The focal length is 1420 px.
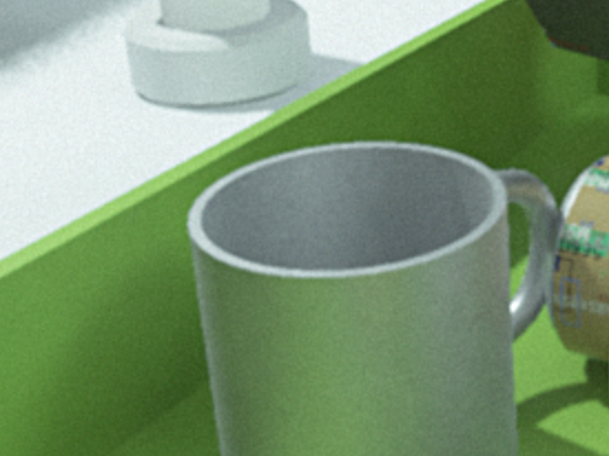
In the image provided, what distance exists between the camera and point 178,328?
1.508 feet

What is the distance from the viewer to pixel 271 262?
1.415ft

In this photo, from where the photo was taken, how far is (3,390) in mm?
406

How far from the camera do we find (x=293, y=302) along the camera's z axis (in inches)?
14.06

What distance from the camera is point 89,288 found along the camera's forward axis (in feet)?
1.39

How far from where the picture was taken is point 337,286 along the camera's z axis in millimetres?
352
